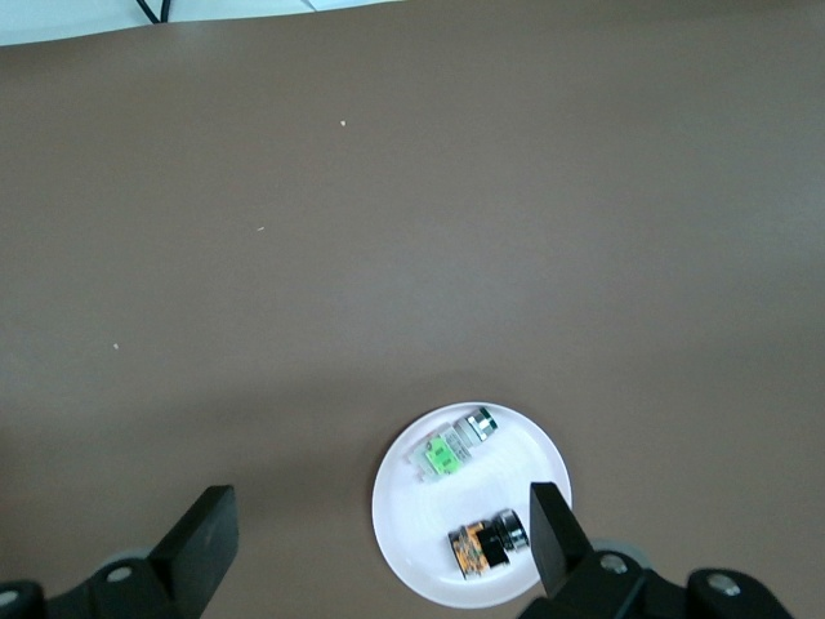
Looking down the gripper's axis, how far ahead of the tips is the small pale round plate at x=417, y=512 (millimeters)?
Approximately 284 mm.
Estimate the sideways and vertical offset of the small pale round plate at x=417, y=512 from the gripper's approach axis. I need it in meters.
The gripper should go 0.015 m to the right and 0.162 m down.
